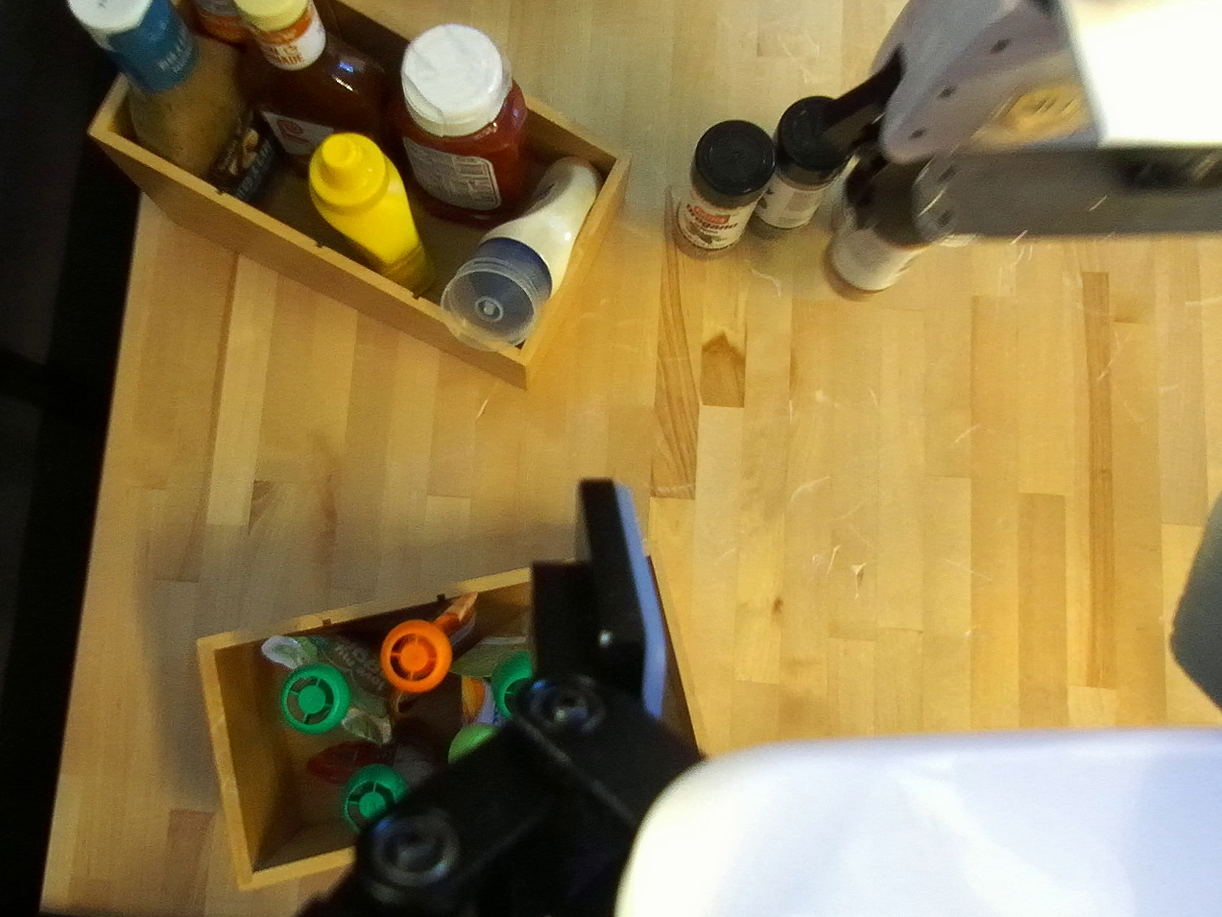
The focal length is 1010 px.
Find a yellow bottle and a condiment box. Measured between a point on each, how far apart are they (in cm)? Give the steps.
Yellow bottle: at (354, 182), depth ~ 51.7 cm
Condiment box: at (277, 233), depth ~ 57.2 cm
Gap across the image ~ 5.3 cm
Depth gap = 57.2 - 51.7 = 5.5 cm
Distance = sqrt(gap across the image**2 + depth gap**2) = sqrt(5.3**2 + 5.5**2) = 7.6 cm
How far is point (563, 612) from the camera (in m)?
0.128
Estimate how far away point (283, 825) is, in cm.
55.4
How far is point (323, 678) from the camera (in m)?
0.463
